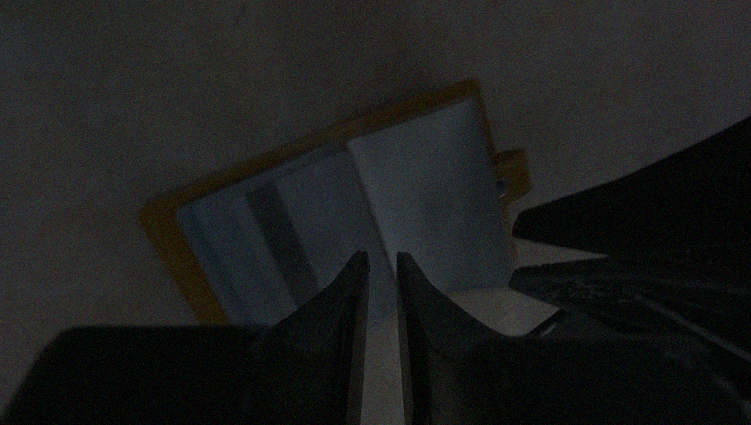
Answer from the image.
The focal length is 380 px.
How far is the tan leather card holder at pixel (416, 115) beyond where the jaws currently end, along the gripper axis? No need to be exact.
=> about 6cm
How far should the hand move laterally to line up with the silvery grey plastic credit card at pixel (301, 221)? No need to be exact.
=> left by 3cm
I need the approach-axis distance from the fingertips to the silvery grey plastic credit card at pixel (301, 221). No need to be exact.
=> about 2cm
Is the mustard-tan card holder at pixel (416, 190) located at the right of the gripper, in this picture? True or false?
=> true
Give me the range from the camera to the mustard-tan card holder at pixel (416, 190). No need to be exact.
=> about 17cm
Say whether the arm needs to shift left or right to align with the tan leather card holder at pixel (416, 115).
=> right
